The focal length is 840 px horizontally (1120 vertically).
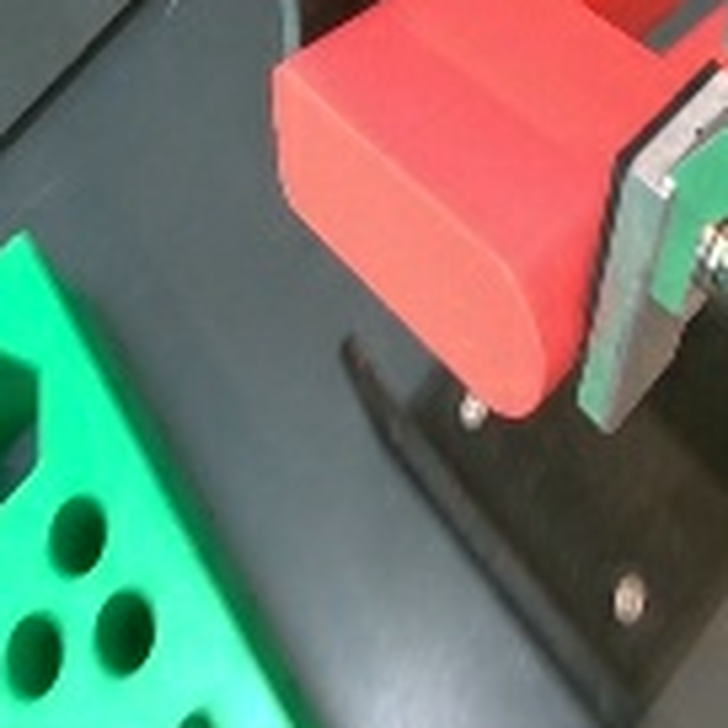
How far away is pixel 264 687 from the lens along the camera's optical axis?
26.0 centimetres

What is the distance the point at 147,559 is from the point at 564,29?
0.625ft

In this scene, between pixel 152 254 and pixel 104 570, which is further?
pixel 152 254

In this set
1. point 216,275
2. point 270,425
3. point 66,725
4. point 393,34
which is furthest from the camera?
point 216,275

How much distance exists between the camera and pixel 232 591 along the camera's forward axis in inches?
11.58

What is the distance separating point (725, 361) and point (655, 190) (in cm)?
19.4

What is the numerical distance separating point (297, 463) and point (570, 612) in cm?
11.3

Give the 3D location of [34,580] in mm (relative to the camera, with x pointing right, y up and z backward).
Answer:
(-110, -55, -285)

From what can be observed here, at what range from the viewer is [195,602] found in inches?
10.71

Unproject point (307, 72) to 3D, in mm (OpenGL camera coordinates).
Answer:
(-10, 38, -147)

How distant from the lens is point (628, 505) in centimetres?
29.4

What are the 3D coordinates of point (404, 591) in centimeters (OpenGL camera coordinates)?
(1.5, -6.3, -30.9)

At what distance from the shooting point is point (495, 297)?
0.408 ft

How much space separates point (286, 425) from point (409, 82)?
203 mm

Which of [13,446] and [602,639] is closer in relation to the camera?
[602,639]

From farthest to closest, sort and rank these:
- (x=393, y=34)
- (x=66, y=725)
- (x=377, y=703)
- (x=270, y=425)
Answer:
(x=270, y=425), (x=377, y=703), (x=66, y=725), (x=393, y=34)

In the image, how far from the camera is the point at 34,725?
0.891ft

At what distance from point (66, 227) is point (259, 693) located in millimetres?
202

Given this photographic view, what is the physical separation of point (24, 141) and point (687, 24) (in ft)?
0.997

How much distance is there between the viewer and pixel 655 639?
0.916 feet

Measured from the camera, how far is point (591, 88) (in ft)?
0.472

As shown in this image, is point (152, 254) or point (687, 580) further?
point (152, 254)

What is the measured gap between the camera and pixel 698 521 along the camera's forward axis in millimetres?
287
